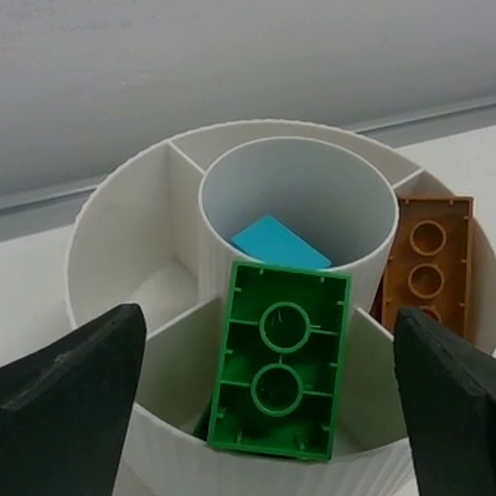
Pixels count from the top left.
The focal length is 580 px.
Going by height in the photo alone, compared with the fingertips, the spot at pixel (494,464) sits lower.
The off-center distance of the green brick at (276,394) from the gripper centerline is 3 mm right.
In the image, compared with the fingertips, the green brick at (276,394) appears lower.
